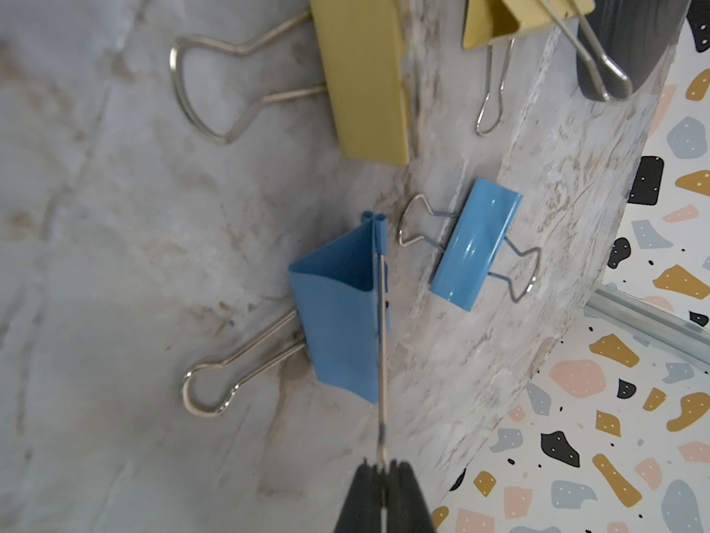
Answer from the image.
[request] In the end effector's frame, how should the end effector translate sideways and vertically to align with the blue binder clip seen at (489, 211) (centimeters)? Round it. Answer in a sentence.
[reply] It's 4 centimeters right and 4 centimeters up in the gripper's frame.
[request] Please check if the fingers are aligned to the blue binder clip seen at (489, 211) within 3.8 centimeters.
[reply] no
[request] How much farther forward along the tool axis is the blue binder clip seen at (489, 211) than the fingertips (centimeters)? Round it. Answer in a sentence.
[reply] Along the gripper's pointing direction, the blue binder clip seen at (489, 211) lies ahead of the fingertips by 9 centimeters.
